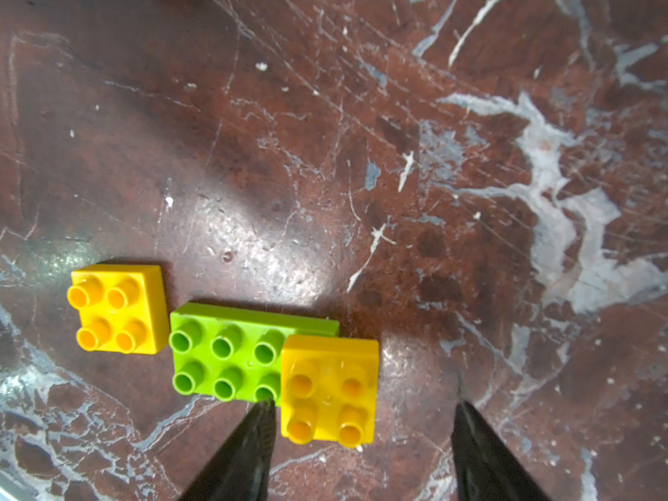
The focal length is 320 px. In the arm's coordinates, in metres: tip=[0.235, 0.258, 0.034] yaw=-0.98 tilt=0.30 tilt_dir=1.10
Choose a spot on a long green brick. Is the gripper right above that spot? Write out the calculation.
Long green brick: pixel (231, 356)
Spot straight below the gripper: (365, 400)
Offset right in the picture ≈ -0.050 m
Offset up in the picture ≈ 0.004 m
Picture right, in the arm's axes = (cos(yaw), sin(yaw)) = (cos(-0.98), sin(-0.98)) = (0.557, -0.830)
Picture up, in the arm's axes = (-sin(yaw), cos(yaw)) = (0.830, 0.557)
Move = offset right × picture right + offset up × picture up = -0.050 × (0.557, -0.830) + 0.004 × (0.830, 0.557) = (-0.025, 0.044) m
Goal = tip + move = (0.235, 0.258) + (-0.025, 0.044) = (0.210, 0.302) m
Length of the move = √((-0.025)² + 0.044²) = 0.051 m
Lined up (within 0.02 m)? 0.051 ≥ 0.02, so no
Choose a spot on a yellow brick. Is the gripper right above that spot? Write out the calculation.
Yellow brick: pixel (329, 390)
Spot straight below the gripper: (365, 400)
Offset right in the picture ≈ -0.012 m
Offset up in the picture ≈ 0.002 m
Picture right, in the arm's axes = (cos(yaw), sin(yaw)) = (cos(-0.98), sin(-0.98)) = (0.557, -0.830)
Picture up, in the arm's axes = (-sin(yaw), cos(yaw)) = (0.830, 0.557)
Move = offset right × picture right + offset up × picture up = -0.012 × (0.557, -0.830) + 0.002 × (0.830, 0.557) = (-0.005, 0.011) m
Goal = tip + move = (0.235, 0.258) + (-0.005, 0.011) = (0.230, 0.269) m
Length of the move = √((-0.005)² + 0.011²) = 0.012 m
Lined up (within 0.02 m)? 0.012 < 0.02, so yes
